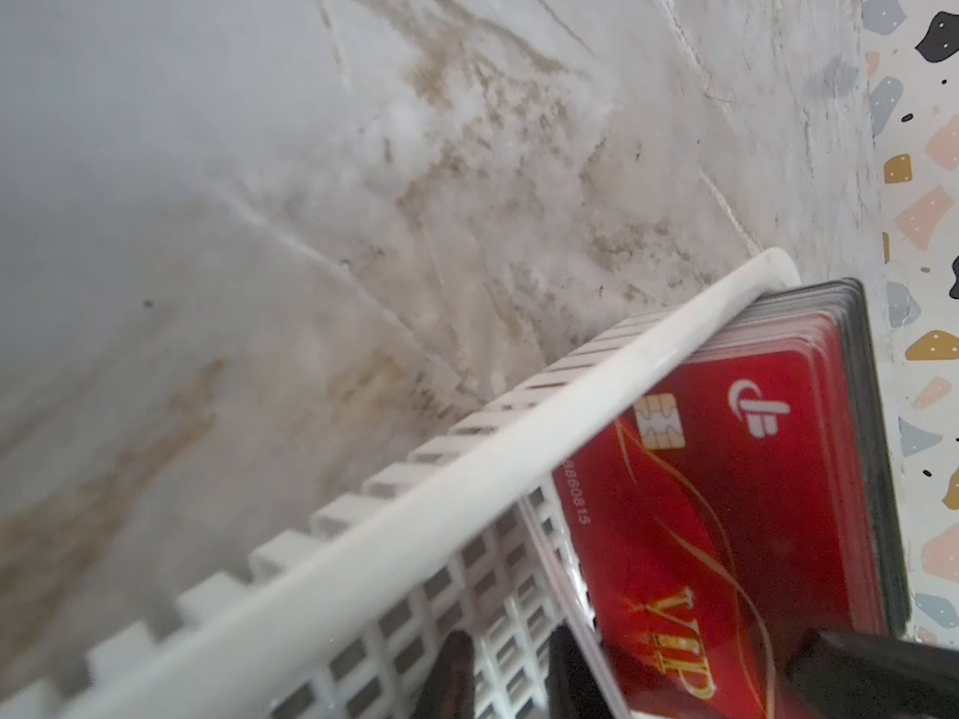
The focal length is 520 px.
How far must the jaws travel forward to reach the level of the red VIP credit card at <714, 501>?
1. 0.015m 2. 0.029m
1
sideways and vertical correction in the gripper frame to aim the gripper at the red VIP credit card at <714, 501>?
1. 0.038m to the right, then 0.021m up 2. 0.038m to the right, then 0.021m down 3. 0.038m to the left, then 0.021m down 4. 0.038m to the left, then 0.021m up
1
